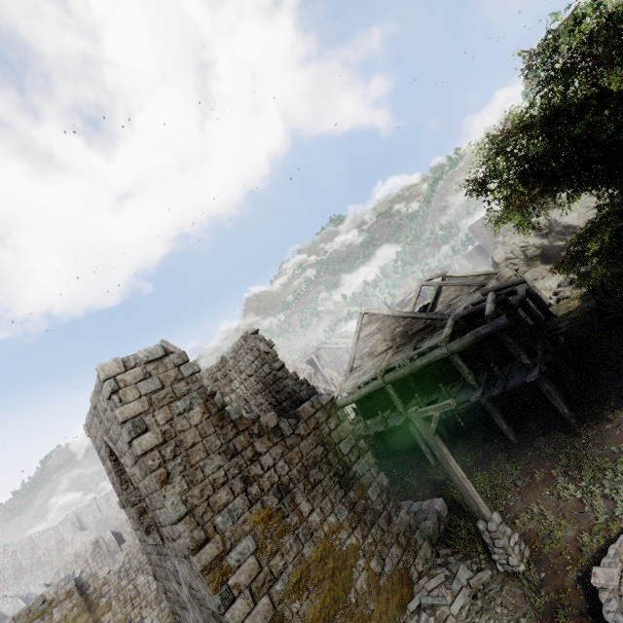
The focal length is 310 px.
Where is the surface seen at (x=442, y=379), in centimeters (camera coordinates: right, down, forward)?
(736, 380, 1752)

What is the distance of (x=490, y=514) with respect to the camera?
8.91 m

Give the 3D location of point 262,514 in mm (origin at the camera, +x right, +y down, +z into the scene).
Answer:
(-1260, 5202, 7984)

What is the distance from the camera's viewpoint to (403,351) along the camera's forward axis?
57.6ft

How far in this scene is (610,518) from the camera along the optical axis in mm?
8047

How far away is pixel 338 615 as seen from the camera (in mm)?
7797

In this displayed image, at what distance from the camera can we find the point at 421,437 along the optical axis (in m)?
16.5

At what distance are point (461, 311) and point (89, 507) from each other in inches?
3329

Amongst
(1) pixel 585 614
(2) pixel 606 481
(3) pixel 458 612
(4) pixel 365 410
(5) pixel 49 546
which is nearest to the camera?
(1) pixel 585 614

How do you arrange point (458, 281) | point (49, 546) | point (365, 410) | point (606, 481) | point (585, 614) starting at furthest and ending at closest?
point (49, 546) → point (458, 281) → point (365, 410) → point (606, 481) → point (585, 614)

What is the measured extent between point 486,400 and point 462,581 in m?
6.62

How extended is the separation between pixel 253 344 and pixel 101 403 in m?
5.59

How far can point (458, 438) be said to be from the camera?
56.2 feet

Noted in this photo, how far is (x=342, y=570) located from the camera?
838cm

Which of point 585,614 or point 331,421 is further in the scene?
point 331,421

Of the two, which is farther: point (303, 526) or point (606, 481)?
point (606, 481)

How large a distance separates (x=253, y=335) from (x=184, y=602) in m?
8.39

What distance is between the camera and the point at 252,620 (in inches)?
267

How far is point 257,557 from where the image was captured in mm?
7457

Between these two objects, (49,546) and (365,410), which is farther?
(49,546)

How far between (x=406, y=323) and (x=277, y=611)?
1423 centimetres

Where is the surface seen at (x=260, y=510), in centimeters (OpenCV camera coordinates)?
(-132, 512, 802)

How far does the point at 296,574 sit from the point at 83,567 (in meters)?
40.8
